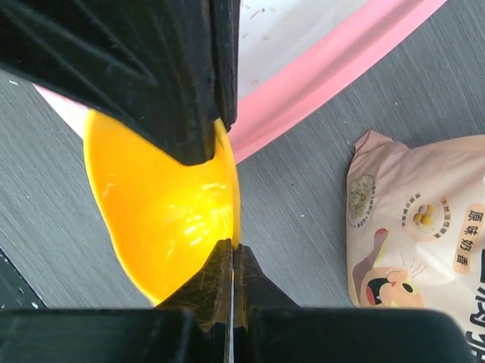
### The bag at (435, 210) would fall on which page of a book spread, left or right, if the image is printed as-is?
right

### Sorting the image centre and the bag at (435, 210) by x descending, which comes first, the object or the centre?
the object

